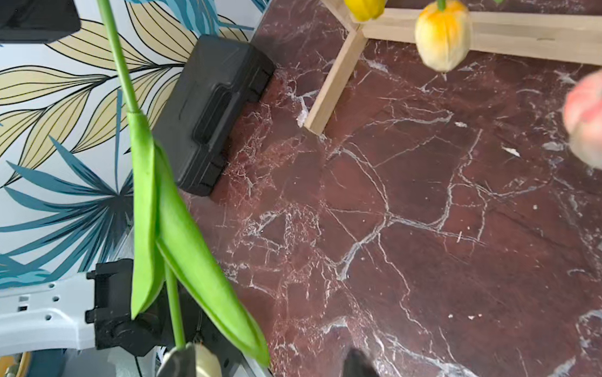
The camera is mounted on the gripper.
> What depth does the camera see the spot at pixel (294, 162) at (cm)? Answer in JSON.
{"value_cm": 48.4}
> Pick the farther one: the spot at pixel (442, 88) or the spot at pixel (43, 32). Answer in JSON.
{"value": "spot at pixel (442, 88)"}
> How far does the spot at pixel (485, 355) lie from the point of view of this shot (cm)? Answer in JSON.
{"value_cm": 29.9}
> Estimate the distance from the camera to the spot at pixel (99, 47). (Unit: cm) Answer in JSON.
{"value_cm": 56.4}
> Relative to the camera, is the spot at pixel (268, 260) nearer than the spot at pixel (106, 78)? Answer in JSON.
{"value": true}
> What is the direct line distance between the spot at pixel (268, 260) and the spot at pixel (294, 162) (cm)? Answer in JSON.
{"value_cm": 12.2}
